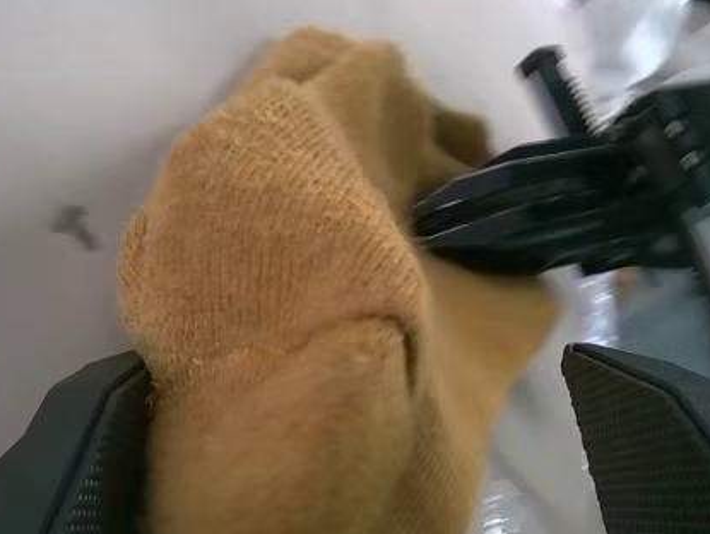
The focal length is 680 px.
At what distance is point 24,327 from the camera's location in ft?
0.273

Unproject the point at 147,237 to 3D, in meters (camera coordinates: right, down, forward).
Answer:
(-0.029, -0.004, 0.093)

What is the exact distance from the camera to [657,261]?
0.644 feet

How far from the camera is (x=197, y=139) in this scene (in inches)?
3.80

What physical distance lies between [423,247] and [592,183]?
5.0 cm

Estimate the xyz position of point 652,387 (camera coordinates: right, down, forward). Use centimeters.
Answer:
(3.4, 1.4, 8.0)

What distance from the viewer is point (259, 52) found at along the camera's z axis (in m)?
0.165

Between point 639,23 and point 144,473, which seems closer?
point 144,473

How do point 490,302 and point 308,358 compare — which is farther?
point 490,302

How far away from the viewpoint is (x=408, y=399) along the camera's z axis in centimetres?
7.9

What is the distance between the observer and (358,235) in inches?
3.42

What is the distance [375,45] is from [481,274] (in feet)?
0.215

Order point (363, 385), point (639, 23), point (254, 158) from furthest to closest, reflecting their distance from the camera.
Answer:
point (639, 23) → point (254, 158) → point (363, 385)

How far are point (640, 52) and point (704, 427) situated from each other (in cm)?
73.6

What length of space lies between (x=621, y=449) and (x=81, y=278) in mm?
76

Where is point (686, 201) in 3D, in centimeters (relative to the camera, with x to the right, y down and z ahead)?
(8.5, -1.7, 18.2)

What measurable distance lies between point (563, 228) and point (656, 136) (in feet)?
0.116

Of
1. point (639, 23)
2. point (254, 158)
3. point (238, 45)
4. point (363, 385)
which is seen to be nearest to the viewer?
point (363, 385)

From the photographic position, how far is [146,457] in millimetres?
80

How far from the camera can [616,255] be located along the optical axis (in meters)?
0.195

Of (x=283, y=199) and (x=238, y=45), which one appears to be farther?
(x=238, y=45)

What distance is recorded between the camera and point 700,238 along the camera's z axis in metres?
0.182
